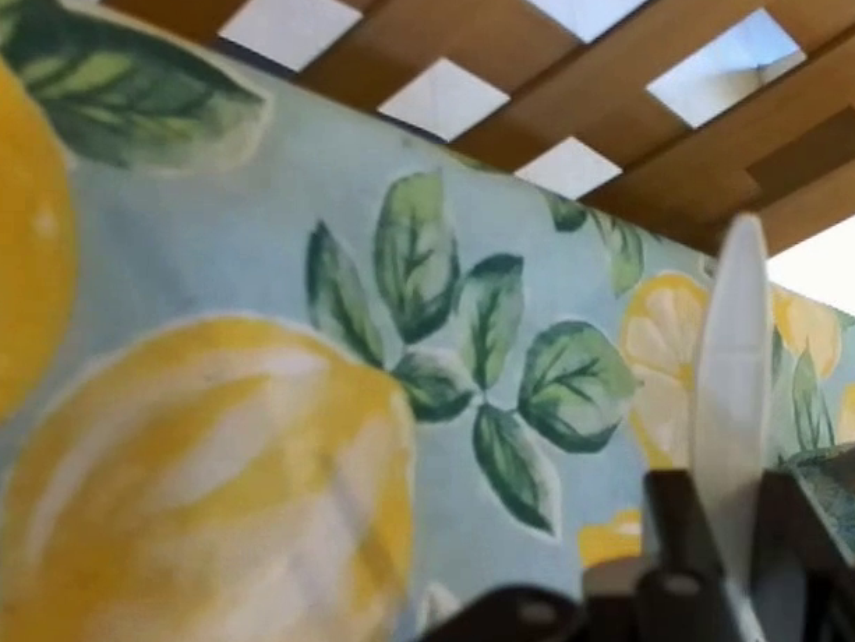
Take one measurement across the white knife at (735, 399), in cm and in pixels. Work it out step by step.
Physical span ≈ 1.2 cm
Opposite edges: (695, 397), (770, 401)
Apparent span = √((770 - 695)² + (401 - 397)²) = 75 px
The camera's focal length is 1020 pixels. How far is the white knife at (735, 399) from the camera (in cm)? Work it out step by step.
Distance from the camera = focal length · physical span / apparent span = 1020 · 1.2 / 75 = 16.3 cm
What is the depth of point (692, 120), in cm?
31.9
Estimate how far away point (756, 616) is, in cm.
16.5
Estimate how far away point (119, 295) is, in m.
0.150
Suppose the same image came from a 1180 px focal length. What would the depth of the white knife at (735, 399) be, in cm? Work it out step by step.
Distance from the camera = focal length · physical span / apparent span = 1180 · 1.2 / 75 = 18.9 cm
